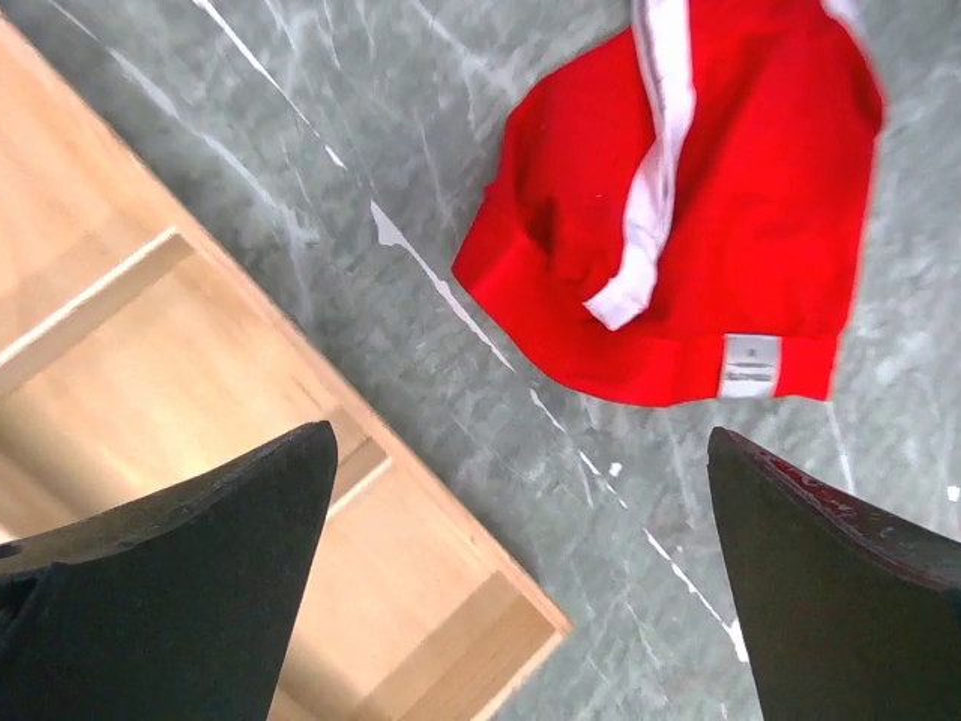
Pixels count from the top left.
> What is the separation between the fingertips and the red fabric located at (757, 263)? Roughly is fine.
23cm
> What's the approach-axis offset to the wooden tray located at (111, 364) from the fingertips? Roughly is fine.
8cm
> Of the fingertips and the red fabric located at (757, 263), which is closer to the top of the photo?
the red fabric located at (757, 263)
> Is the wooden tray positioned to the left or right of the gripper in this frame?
left
